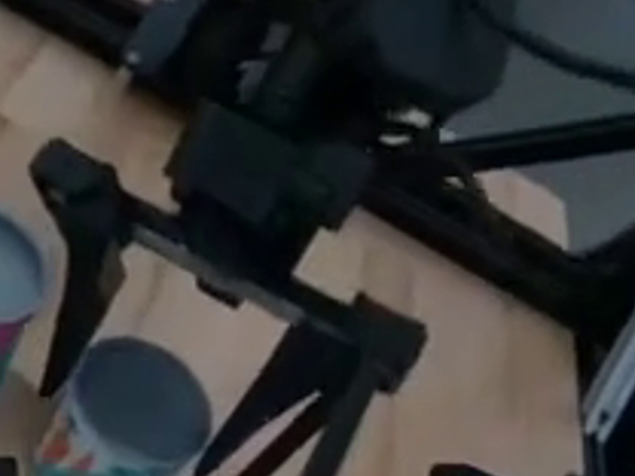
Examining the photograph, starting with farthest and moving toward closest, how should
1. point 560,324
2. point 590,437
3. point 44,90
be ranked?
point 560,324 → point 590,437 → point 44,90

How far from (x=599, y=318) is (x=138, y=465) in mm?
531

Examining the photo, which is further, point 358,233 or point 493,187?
point 493,187

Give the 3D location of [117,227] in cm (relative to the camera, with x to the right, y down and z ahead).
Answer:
(-8.5, -0.5, 41.7)

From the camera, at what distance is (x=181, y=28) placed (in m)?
0.774

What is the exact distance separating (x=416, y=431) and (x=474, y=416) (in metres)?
0.063

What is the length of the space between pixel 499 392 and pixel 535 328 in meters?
0.102

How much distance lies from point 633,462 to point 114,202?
642 millimetres

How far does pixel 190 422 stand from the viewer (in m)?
0.420

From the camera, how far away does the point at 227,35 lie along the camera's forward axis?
71.9 centimetres

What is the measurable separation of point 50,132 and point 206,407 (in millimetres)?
301

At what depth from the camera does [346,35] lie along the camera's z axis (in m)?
0.373

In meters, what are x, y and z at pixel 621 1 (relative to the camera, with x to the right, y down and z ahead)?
(1.313, -1.032, 4.791)

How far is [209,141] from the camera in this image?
1.293 feet

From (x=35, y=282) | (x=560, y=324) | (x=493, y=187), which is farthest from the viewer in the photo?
(x=493, y=187)

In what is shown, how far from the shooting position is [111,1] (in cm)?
78.3

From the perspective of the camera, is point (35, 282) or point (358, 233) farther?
point (358, 233)

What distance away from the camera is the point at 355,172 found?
396 millimetres

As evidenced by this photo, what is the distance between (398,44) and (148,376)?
172 mm

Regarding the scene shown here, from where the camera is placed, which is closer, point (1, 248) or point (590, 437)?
point (1, 248)

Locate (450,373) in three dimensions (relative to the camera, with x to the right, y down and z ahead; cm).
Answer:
(9.1, 9.7, 71.9)

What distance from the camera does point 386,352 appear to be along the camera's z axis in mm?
400

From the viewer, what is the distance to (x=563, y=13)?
14.083 ft
